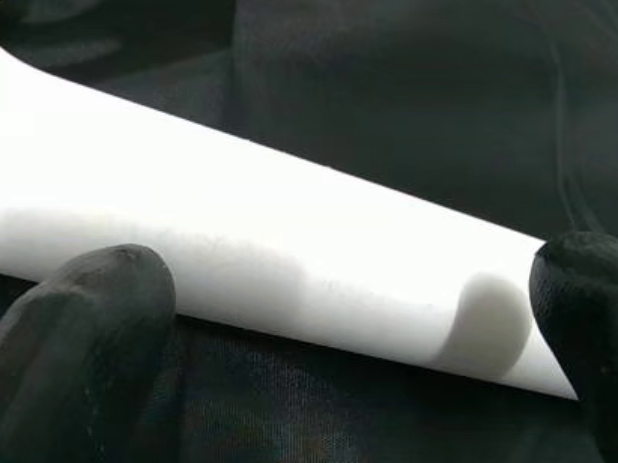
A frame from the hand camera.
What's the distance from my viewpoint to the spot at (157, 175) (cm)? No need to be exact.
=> Roughly 11 centimetres
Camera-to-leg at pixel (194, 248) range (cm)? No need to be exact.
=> Roughly 11 centimetres
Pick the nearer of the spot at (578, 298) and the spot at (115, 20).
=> The spot at (578, 298)
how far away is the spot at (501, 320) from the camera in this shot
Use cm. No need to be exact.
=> Roughly 12 centimetres
